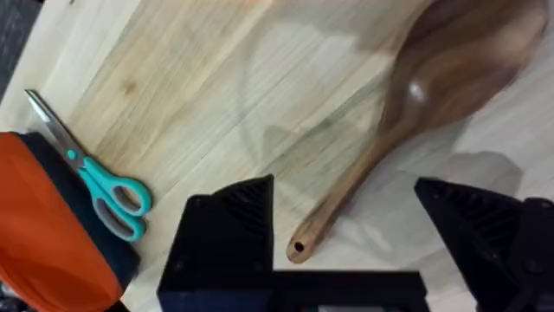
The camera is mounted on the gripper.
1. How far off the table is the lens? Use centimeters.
24.6
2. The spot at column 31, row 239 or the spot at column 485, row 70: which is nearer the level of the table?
spot at column 485, row 70
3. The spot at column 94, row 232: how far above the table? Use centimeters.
2.4
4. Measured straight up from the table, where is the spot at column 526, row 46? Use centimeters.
1.7
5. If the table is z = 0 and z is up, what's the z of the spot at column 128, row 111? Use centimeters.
0.0
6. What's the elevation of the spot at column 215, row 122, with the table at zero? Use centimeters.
0.0
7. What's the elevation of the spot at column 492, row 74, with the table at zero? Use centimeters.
1.9
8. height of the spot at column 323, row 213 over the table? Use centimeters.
1.7
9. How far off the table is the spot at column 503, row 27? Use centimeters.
1.8
